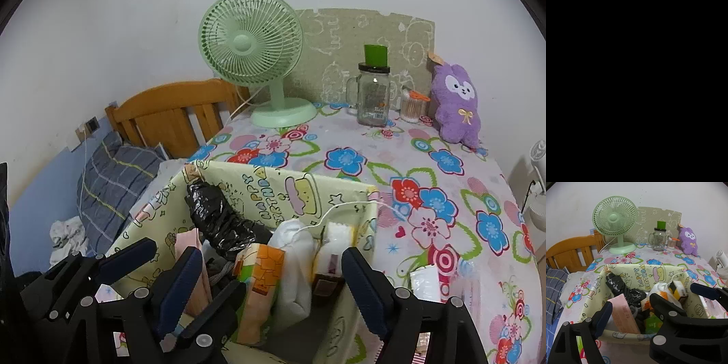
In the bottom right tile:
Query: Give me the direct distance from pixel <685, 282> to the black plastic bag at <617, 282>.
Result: Around 152 millimetres.
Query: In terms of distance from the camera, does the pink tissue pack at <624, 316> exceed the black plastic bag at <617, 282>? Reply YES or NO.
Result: NO.
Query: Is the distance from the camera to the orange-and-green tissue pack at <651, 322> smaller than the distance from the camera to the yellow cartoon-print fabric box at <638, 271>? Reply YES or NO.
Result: YES.
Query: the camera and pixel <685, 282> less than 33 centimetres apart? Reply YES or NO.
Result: YES.
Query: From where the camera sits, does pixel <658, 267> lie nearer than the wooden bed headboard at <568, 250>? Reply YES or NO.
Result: YES.
